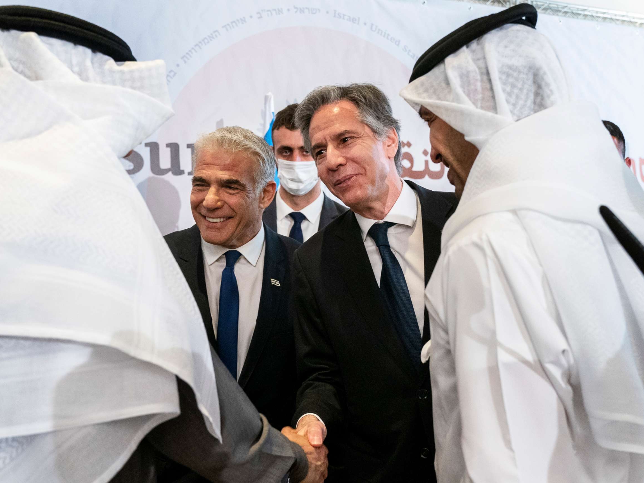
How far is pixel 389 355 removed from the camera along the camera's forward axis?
6.81ft

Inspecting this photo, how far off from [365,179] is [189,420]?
4.81 feet

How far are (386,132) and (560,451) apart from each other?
1.82 meters

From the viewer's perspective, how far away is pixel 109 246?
3.51ft

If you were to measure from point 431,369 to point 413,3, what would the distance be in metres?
3.33

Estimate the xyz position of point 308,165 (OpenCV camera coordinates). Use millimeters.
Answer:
(-98, -540, 3626)

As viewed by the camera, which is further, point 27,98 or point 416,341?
point 416,341

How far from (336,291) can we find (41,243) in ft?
4.60

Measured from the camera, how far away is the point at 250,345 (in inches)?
96.6

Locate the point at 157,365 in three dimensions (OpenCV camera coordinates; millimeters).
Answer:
(-353, 267, 1105)

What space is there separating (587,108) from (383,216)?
45.9 inches

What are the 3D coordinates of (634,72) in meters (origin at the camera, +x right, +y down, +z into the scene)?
(2.74, -1.48, 4.48)

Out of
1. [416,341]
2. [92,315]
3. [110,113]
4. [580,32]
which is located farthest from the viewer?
[580,32]

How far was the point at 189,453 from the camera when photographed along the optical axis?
136 centimetres

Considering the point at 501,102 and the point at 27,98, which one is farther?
the point at 501,102

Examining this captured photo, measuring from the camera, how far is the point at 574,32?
4334 mm

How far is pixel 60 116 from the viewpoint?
1.15 metres

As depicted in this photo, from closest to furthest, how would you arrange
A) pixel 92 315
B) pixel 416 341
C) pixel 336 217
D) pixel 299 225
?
pixel 92 315 < pixel 416 341 < pixel 336 217 < pixel 299 225

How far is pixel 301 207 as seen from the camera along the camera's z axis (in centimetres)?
368

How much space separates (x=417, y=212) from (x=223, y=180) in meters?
1.03

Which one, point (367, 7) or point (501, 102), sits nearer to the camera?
point (501, 102)

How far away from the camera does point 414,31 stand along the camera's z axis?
395 cm

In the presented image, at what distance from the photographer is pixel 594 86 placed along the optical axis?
4364 millimetres
